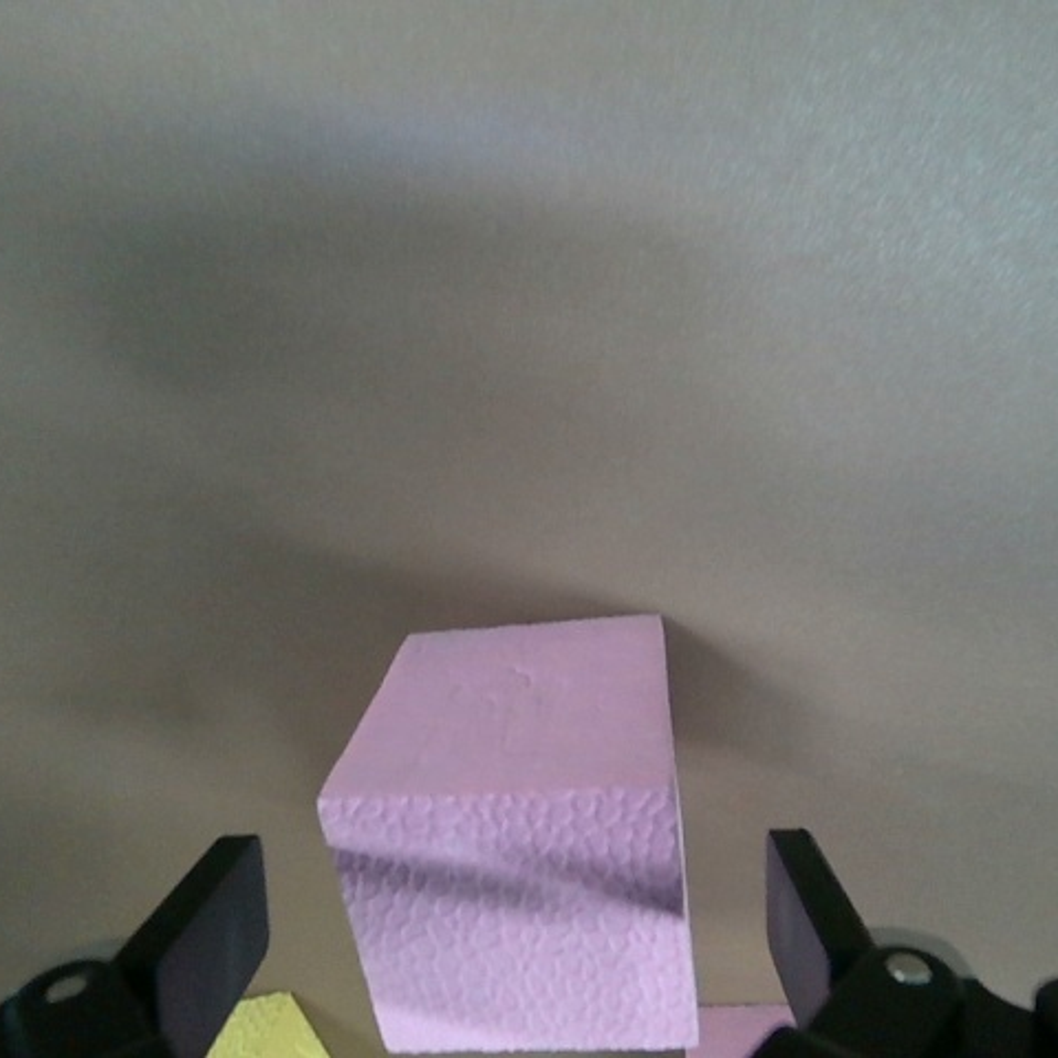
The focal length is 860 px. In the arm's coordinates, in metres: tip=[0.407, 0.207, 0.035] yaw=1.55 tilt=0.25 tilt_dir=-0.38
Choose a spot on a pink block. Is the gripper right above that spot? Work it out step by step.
Pink block: pixel (516, 849)
Spot straight below the gripper: (518, 842)
Offset right in the picture ≈ 0.004 m
Offset up in the picture ≈ 0.018 m
Picture right, in the arm's axes = (cos(yaw), sin(yaw)) = (cos(1.55), sin(1.55)) = (0.021, 1.000)
Picture up, in the arm's axes = (-sin(yaw), cos(yaw)) = (-1.000, 0.021)
Move = offset right × picture right + offset up × picture up = 0.004 × (0.021, 1.000) + 0.018 × (-1.000, 0.021) = (-0.018, 0.004) m
Target = tip + move = (0.407, 0.207) + (-0.018, 0.004) = (0.389, 0.211) m
Distance to move = √((-0.018)² + 0.004²) = 0.018 m
Lined up (within 0.02 m)? 0.018 < 0.02, so yes
